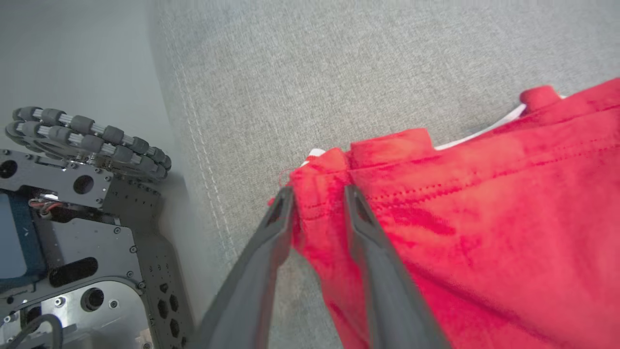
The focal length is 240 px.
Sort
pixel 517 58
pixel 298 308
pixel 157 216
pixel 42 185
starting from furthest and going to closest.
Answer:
pixel 157 216 → pixel 42 185 → pixel 517 58 → pixel 298 308

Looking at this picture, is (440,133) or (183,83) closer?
(440,133)

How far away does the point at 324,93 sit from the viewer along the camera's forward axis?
0.145 metres

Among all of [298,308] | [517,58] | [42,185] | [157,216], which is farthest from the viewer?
[157,216]

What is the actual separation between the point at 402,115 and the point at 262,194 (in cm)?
9.4

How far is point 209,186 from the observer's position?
15.0 cm

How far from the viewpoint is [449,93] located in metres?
0.146

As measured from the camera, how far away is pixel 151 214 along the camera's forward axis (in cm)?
38.2

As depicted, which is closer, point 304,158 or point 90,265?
point 304,158

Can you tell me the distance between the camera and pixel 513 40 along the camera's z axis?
16.3 centimetres

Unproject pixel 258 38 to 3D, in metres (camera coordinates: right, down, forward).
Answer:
(-0.033, -0.089, 0.157)

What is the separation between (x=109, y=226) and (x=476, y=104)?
408mm

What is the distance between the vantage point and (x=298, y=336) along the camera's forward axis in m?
0.121

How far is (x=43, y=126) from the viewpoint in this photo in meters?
0.272

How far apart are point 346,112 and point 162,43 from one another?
0.487 ft

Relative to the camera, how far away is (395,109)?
0.142 m

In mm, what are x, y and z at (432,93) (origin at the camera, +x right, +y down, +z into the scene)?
(75, -49, 145)

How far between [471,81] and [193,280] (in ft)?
1.490

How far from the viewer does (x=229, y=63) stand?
156 millimetres

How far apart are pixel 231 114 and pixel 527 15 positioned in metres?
0.235

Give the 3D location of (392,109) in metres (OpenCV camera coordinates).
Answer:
(0.049, -0.038, 0.142)

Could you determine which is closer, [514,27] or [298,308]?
[298,308]

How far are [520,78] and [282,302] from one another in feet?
0.674
